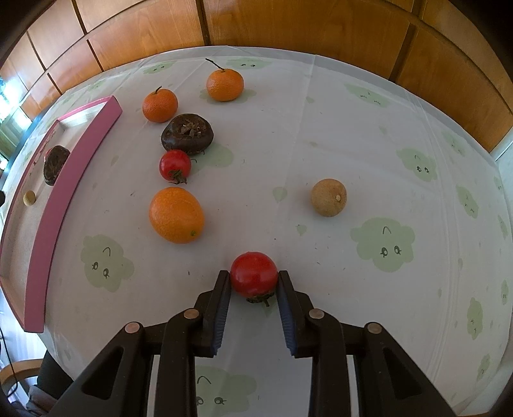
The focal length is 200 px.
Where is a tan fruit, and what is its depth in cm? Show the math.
Location: (328, 197)
Edge pixels: (328, 178), (328, 217)
Size in the image = 217 - 178 = 39 px
True size ≈ 2.6 cm
Depth = focal length × true size / size in the image = 200 × 2.6 / 39 = 13.3 cm
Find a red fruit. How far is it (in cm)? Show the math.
Location: (253, 272)
Edge pixels: (230, 274), (277, 279)
Size in the image = √((277 - 230)² + (279 - 274)²) = 47 px
True size ≈ 2.7 cm
Depth = focal length × true size / size in the image = 200 × 2.7 / 47 = 11.5 cm
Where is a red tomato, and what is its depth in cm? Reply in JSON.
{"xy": [175, 162], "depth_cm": 13.6}
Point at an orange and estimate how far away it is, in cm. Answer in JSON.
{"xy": [177, 217], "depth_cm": 11.3}
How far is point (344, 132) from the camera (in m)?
0.17
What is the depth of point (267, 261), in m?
0.11
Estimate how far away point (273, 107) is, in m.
0.18
